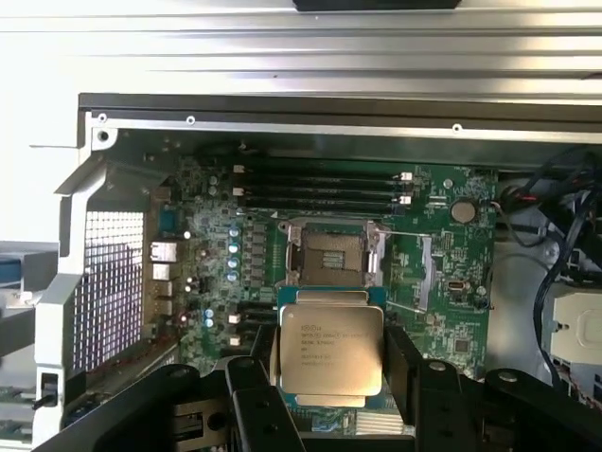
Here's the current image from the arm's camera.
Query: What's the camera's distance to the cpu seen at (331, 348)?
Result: 13.6 centimeters
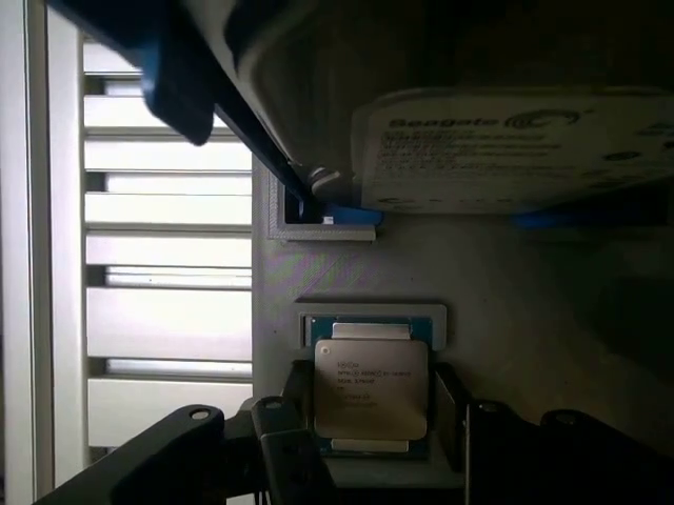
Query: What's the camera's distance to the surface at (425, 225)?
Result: 16.2 centimeters
